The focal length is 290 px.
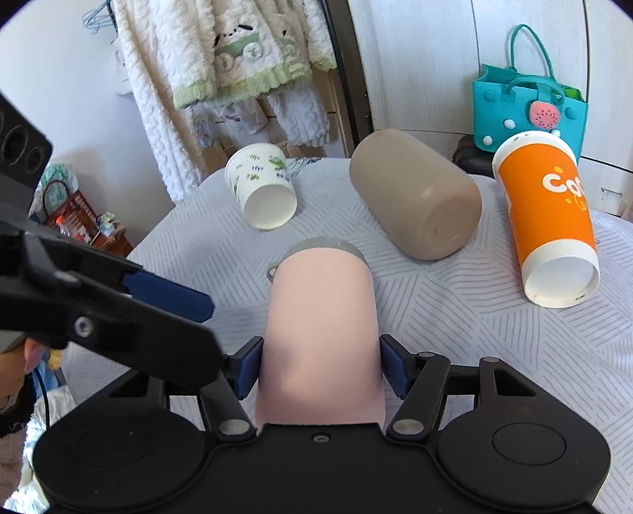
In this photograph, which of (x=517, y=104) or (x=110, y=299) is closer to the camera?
(x=110, y=299)

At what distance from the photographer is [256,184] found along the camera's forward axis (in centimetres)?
25.7

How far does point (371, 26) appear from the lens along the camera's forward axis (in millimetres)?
613

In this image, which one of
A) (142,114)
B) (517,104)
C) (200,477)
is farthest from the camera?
(142,114)

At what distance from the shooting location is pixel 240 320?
0.221 meters

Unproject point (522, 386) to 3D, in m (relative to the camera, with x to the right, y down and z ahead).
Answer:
(0.057, 0.032, 0.064)

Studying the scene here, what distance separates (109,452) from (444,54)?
94.4 cm

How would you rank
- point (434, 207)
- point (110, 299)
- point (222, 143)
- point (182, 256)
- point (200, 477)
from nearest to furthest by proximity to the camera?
1. point (200, 477)
2. point (110, 299)
3. point (434, 207)
4. point (182, 256)
5. point (222, 143)

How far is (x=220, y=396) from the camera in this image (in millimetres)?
71

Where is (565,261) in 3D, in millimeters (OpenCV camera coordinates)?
(150, -8, 133)

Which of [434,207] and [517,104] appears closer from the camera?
[434,207]

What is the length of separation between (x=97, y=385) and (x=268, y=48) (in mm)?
717

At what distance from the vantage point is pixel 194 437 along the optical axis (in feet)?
0.169

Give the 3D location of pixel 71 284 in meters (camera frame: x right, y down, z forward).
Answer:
(-0.063, 0.003, 0.055)

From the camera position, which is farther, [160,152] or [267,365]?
[160,152]

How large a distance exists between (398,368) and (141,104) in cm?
94.1

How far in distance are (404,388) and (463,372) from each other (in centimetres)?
2.1

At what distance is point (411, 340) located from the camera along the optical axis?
0.180 meters

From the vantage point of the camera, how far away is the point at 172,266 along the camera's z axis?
29.1 cm

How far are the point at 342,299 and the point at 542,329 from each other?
14.8 cm

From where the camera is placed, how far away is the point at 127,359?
0.063 meters

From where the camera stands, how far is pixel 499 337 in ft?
0.538

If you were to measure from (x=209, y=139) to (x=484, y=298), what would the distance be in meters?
1.469
